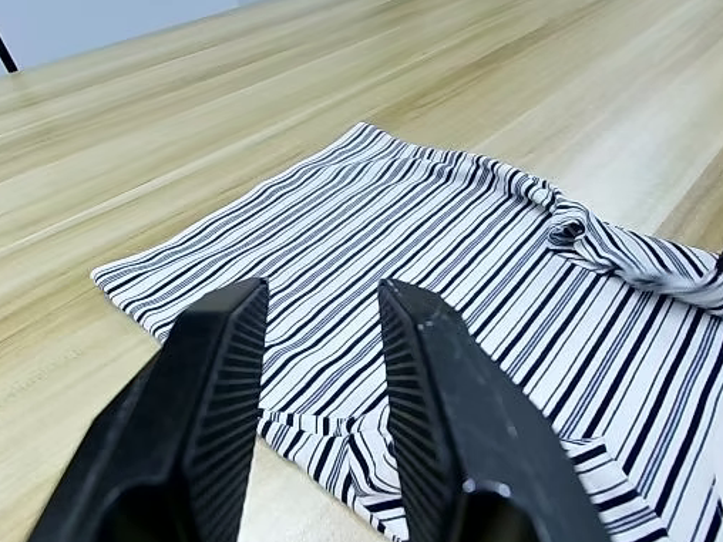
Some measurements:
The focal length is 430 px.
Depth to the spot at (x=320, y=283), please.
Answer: approximately 294 millimeters
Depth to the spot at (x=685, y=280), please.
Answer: approximately 272 millimeters
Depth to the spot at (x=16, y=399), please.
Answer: approximately 238 millimeters
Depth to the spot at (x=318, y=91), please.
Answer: approximately 539 millimeters
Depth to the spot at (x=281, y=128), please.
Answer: approximately 471 millimeters
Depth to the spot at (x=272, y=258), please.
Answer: approximately 316 millimeters
